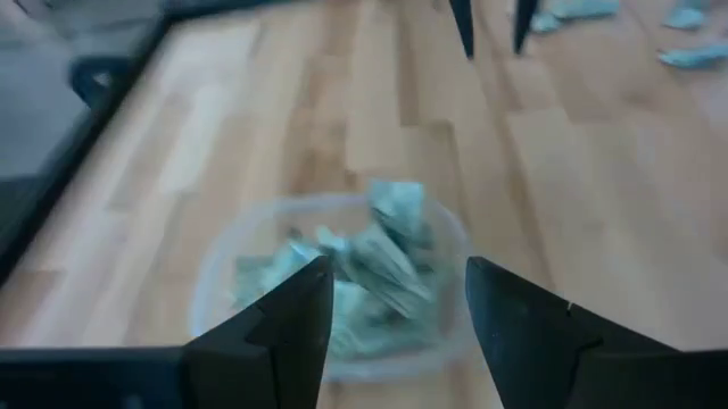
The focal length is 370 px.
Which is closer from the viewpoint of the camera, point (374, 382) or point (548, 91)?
point (374, 382)

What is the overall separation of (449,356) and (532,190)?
126 millimetres

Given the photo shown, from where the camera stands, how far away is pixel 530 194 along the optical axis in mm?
248

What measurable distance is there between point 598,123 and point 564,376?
270mm

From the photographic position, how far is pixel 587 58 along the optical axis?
0.317 metres

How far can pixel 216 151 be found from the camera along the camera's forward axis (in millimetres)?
339

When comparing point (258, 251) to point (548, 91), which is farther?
point (548, 91)

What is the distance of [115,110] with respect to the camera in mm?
407

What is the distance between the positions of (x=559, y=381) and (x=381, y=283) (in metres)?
0.125

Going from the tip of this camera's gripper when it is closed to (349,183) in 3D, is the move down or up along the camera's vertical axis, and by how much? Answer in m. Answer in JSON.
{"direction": "up", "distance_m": 0.038}

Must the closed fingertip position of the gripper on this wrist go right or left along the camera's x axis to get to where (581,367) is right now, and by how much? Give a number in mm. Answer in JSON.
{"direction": "right", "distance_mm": 24}

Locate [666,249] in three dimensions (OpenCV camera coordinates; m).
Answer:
(0.172, 0.024, 0.210)

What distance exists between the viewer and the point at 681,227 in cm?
21.5

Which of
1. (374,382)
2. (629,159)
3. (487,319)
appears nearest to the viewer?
(487,319)

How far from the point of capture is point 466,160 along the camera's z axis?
276mm

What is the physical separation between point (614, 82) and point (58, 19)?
3.928 m

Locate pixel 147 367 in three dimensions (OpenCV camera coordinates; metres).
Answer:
(-0.021, 0.015, 0.035)

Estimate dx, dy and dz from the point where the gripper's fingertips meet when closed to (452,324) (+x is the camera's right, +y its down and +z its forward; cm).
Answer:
(3.8, 4.7, 9.9)

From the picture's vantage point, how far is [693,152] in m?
0.243

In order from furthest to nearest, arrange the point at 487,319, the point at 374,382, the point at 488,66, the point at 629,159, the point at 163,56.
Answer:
1. the point at 163,56
2. the point at 488,66
3. the point at 629,159
4. the point at 374,382
5. the point at 487,319

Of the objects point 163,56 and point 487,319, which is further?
point 163,56

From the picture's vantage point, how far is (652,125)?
0.263 m

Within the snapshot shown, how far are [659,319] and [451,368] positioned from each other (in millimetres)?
111

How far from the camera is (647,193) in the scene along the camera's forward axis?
0.761ft

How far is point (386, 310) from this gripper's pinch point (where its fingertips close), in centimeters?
8.3

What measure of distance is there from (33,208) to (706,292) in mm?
489

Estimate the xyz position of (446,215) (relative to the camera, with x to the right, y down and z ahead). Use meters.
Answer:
(0.054, 0.005, 0.252)
